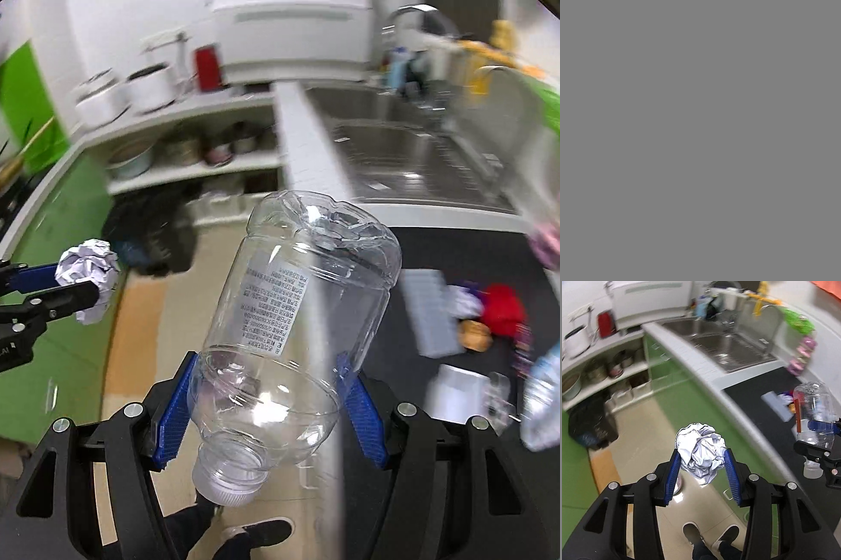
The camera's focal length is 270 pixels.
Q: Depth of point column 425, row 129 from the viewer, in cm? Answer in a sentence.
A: From the viewpoint of this photo, point column 425, row 129 is 56.5 cm away.
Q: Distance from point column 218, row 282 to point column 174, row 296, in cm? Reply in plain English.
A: Straight-line distance, point column 174, row 296 to point column 218, row 282: 24.2 cm.
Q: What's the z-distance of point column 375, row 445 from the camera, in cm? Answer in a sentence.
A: Relative to the camera, point column 375, row 445 sits at a depth of 6.8 cm.
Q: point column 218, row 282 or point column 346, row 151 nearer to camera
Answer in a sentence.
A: Looking at point column 218, row 282 and point column 346, row 151, what sits nearer the lens is point column 346, row 151.
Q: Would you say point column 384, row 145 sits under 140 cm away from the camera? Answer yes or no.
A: Yes
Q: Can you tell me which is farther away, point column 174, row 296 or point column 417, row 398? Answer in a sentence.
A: Of the pair point column 174, row 296 and point column 417, row 398, the one farther out is point column 174, row 296.
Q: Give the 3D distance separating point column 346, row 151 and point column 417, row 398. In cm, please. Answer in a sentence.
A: As the crow flies, point column 346, row 151 to point column 417, row 398 is 45.4 cm.
